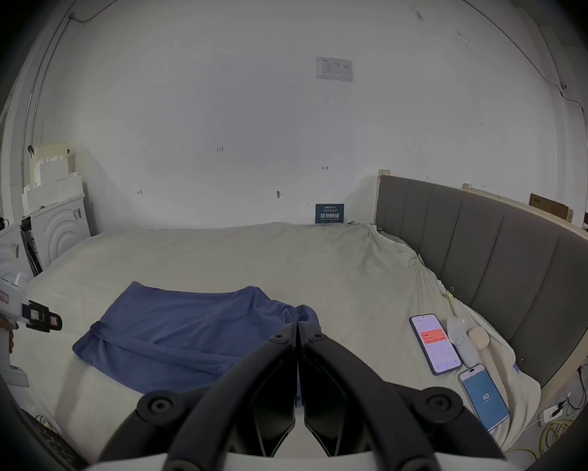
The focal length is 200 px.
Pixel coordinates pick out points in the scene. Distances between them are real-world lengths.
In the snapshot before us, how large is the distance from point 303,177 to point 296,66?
69.1 centimetres

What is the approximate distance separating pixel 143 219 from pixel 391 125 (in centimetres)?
178.4

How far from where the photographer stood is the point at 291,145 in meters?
1.04

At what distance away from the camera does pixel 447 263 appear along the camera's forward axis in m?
0.49

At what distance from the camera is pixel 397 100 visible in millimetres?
935

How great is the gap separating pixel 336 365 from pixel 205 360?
0.37 m

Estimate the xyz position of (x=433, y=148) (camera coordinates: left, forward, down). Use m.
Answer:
(-0.955, 1.038, -0.607)

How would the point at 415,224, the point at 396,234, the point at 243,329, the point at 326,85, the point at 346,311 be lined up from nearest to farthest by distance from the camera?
the point at 243,329
the point at 346,311
the point at 415,224
the point at 396,234
the point at 326,85

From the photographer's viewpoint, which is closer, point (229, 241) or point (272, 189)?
point (229, 241)

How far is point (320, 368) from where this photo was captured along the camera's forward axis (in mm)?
69

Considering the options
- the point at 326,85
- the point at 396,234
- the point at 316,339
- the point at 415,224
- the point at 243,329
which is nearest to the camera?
the point at 316,339

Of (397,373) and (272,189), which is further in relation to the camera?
(272,189)

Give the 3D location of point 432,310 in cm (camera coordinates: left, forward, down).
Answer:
(-35.5, 39.8, 19.2)

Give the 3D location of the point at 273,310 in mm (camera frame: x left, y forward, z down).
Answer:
(48, 423, 171)

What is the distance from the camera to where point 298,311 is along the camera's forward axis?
0.43 metres

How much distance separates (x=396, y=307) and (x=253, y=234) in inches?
29.41

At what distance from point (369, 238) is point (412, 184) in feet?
1.01

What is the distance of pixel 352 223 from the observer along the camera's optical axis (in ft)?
3.79

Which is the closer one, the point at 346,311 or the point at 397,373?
the point at 397,373

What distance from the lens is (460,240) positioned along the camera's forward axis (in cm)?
43.3

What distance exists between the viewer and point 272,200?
3.770 feet

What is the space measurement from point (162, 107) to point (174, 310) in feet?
4.07

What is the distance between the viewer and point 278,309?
1.407ft
